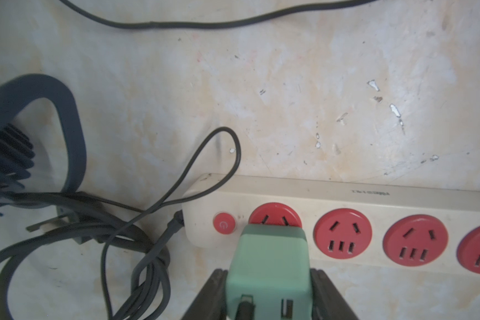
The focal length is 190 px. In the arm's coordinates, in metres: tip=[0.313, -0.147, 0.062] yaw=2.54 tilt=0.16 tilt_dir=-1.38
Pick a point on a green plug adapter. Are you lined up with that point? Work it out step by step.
Green plug adapter: pixel (268, 276)
Where the gripper would land: (262, 273)
Offset right in the picture ≈ 0.004 m
Offset up in the picture ≈ 0.010 m
Picture right, in the arm's axes = (cos(yaw), sin(yaw)) = (cos(2.54), sin(2.54)) = (-0.824, 0.566)
Picture up, in the arm's axes = (-sin(yaw), cos(yaw)) = (-0.566, -0.824)
Move = offset right × picture right + offset up × picture up = 0.004 × (-0.824, 0.566) + 0.010 × (-0.566, -0.824) = (-0.009, -0.006) m
Goal = tip + move = (0.313, -0.147) + (-0.009, -0.006) = (0.304, -0.153) m
Length of the move = √((-0.009)² + (-0.006)²) = 0.011 m
Lined up (within 0.02 m)? 0.011 < 0.02, so yes
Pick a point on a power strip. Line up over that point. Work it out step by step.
Power strip: pixel (463, 209)
Where the gripper would land: (262, 273)
Offset right in the picture ≈ 0.115 m
Offset up in the picture ≈ 0.021 m
Picture right, in the arm's axes = (cos(yaw), sin(yaw)) = (cos(2.54), sin(2.54)) = (-0.824, 0.566)
Picture up, in the arm's axes = (-sin(yaw), cos(yaw)) = (-0.566, -0.824)
Move = offset right × picture right + offset up × picture up = 0.115 × (-0.824, 0.566) + 0.021 × (-0.566, -0.824) = (-0.107, 0.048) m
Goal = tip + move = (0.313, -0.147) + (-0.107, 0.048) = (0.206, -0.099) m
Length of the move = √((-0.107)² + 0.048²) = 0.117 m
Already lined up (within 0.02 m)? 0.117 ≥ 0.02, so no
